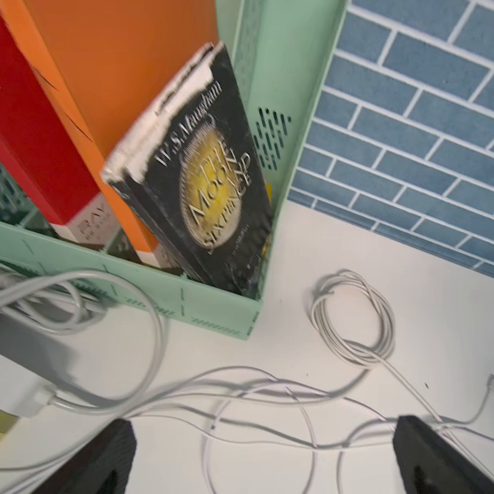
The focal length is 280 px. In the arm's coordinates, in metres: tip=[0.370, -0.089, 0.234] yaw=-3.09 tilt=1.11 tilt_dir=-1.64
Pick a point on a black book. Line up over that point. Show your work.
Black book: at (184, 170)
Where the gripper would land: (210, 452)
Error right in the picture ≈ -0.056 m
Error up in the picture ≈ 0.171 m
Picture right, in the arm's axes = (cos(yaw), sin(yaw)) = (cos(-3.09), sin(-3.09)) = (-0.999, -0.052)
Picture up, in the arm's axes = (-sin(yaw), cos(yaw)) = (0.052, -0.999)
Move = error right × picture right + error up × picture up = -0.056 × (-0.999, -0.052) + 0.171 × (0.052, -0.999) = (0.065, -0.168) m
New position = tip + move = (0.370, -0.089) + (0.065, -0.168) = (0.435, -0.257) m
Distance to move = √(0.065² + (-0.168)²) = 0.180 m
Already lined up (within 0.02 m)? 0.180 ≥ 0.02, so no
